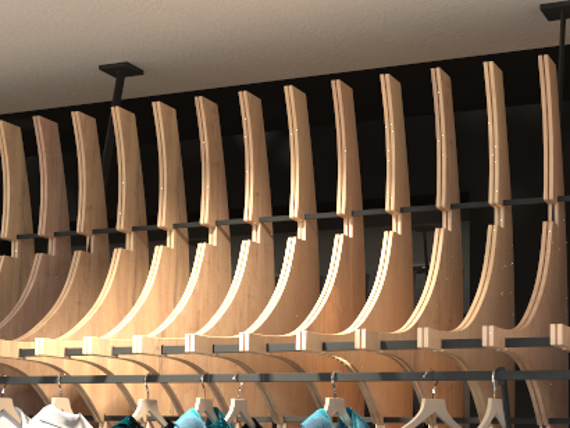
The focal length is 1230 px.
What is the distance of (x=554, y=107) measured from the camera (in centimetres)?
414

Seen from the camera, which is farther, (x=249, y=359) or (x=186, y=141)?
(x=186, y=141)

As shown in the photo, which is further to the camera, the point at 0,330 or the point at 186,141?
the point at 186,141

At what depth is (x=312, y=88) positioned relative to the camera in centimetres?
589

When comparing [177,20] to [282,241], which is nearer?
[177,20]

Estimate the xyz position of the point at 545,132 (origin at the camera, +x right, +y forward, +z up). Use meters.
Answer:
(0.86, 4.11, 0.27)

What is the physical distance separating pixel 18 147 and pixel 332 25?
1406 mm

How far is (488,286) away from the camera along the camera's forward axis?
397 centimetres

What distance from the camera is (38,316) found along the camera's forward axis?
4805 mm

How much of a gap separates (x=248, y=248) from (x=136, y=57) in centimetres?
106

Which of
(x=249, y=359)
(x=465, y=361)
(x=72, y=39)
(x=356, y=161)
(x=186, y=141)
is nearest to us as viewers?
(x=465, y=361)

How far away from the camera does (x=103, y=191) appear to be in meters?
4.97

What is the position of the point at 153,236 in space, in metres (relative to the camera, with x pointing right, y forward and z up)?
(-0.78, 7.35, -0.14)

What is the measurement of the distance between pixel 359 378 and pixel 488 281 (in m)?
0.66

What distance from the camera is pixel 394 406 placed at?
13.7 ft

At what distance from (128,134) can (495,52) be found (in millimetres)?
1476

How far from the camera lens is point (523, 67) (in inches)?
218

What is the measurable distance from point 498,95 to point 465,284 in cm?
242

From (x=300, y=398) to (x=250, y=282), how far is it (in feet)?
1.50

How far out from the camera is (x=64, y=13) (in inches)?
179

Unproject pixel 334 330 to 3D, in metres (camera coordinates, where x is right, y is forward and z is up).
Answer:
(0.17, 4.20, -0.40)

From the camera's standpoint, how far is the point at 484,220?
241 inches

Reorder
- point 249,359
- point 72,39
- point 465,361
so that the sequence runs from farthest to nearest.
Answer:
point 72,39
point 249,359
point 465,361
